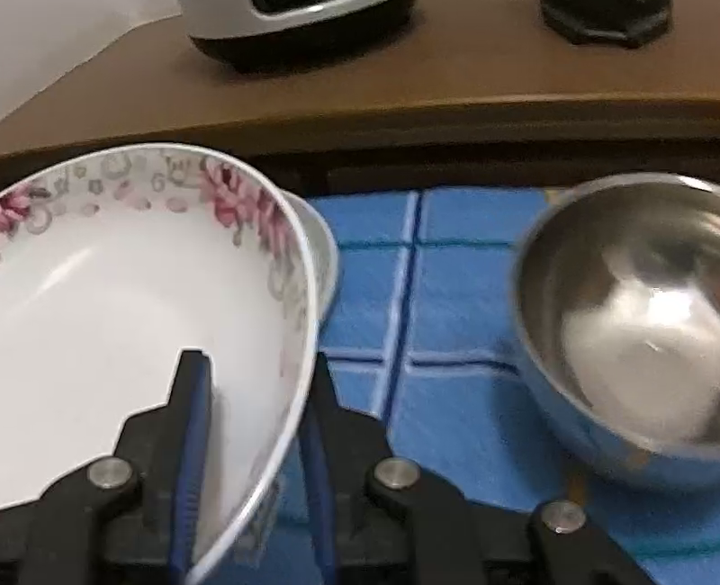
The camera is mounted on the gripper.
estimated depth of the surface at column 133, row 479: 74 millimetres
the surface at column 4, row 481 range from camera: 128 millimetres
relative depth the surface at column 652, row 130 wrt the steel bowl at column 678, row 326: 97 millimetres
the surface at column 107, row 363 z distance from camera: 147 millimetres
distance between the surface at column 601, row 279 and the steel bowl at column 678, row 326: 39 millimetres
